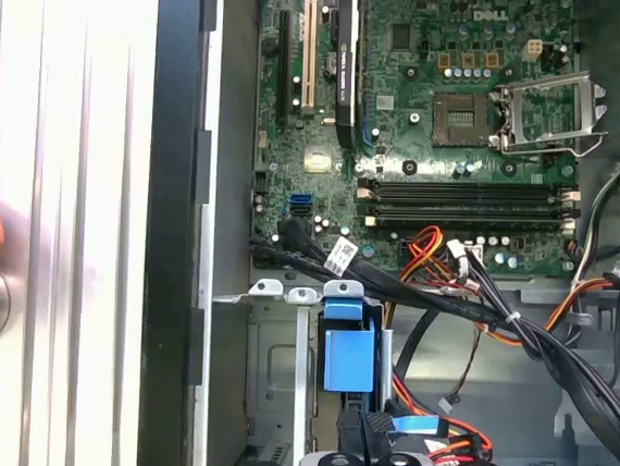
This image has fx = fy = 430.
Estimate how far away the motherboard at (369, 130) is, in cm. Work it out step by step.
Real size ≈ 23.3 cm
Opposite edges: (258, 126), (573, 139)
Size in the image = √((573 − 258)² + (139 − 126)²) = 315 px
Depth = focal length × real size ÷ size in the image = 430 × 23.3 ÷ 315 = 31.8 cm
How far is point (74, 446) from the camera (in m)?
0.353
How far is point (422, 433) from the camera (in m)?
0.182
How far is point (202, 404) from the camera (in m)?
0.179
